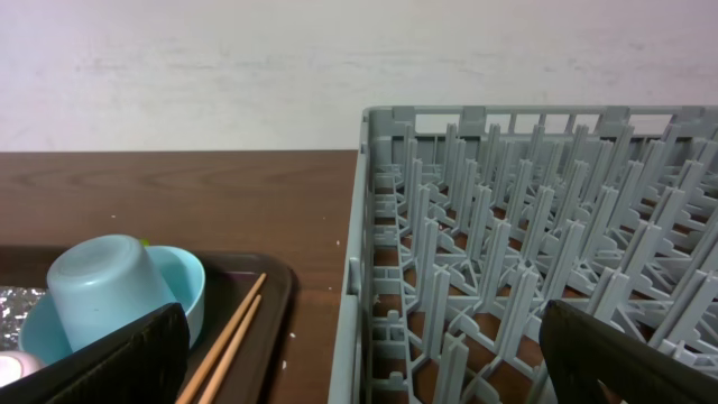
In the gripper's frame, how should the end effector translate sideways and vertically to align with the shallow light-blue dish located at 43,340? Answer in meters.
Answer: In gripper coordinates, pointing the fingers straight at the shallow light-blue dish located at 43,340 calls for a shift of 0.217 meters to the left and 0.121 meters down.
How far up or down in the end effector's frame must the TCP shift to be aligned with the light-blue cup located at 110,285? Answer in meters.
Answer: The up/down move of the end effector in its own frame that lines it up with the light-blue cup located at 110,285 is 0.074 meters down.
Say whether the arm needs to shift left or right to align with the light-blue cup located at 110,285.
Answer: In the photo, the light-blue cup located at 110,285 is found to the left of the gripper.
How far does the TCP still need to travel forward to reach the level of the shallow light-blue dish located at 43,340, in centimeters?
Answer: The approach depth from the fingertips to the shallow light-blue dish located at 43,340 is about 11.4 centimeters.
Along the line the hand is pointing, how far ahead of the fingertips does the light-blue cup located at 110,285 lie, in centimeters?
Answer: The fingertips would draw level with the light-blue cup located at 110,285 after a forward move of 11.4 centimeters.
